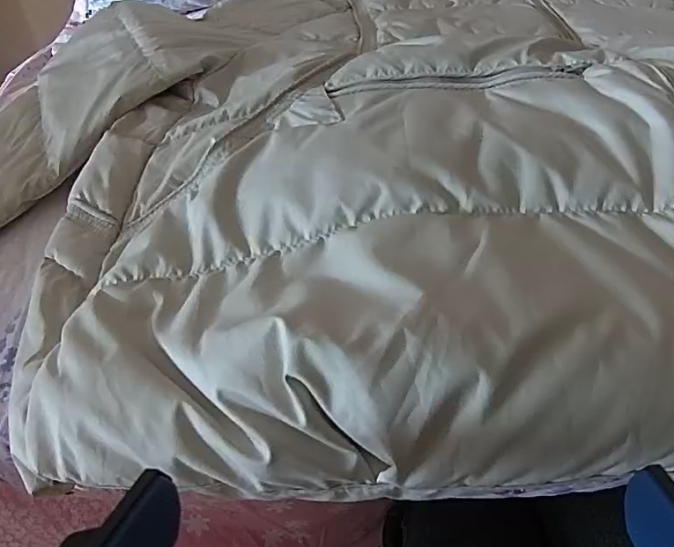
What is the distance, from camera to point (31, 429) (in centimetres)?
15.6

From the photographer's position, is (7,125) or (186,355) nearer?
(186,355)

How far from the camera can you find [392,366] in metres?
0.123

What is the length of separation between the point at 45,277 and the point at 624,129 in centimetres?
25.2

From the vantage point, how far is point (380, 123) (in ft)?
0.681

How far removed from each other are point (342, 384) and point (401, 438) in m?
0.019

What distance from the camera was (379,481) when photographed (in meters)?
0.126

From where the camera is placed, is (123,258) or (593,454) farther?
(123,258)

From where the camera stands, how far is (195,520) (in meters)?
0.426

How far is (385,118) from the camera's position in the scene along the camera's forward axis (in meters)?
0.211

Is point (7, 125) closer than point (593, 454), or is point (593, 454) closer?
point (593, 454)

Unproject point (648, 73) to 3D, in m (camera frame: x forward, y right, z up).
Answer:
(0.212, 0.142, 0.098)

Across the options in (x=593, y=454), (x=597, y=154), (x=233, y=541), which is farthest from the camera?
(x=233, y=541)

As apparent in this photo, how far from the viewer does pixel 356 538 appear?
0.485 m

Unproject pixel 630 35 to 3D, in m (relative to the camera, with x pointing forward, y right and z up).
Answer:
(0.312, 0.197, 0.173)

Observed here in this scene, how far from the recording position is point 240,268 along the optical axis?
19.1 cm

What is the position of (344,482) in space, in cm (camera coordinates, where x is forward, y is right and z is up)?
(13.1, 0.1, -5.3)

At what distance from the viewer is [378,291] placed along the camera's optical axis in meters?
0.147

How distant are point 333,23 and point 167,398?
311mm

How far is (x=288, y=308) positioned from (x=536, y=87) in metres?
0.158

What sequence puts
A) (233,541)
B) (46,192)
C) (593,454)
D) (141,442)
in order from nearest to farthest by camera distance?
(593,454)
(141,442)
(46,192)
(233,541)

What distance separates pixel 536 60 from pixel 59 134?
287 mm

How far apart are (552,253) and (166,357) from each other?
4.81 inches
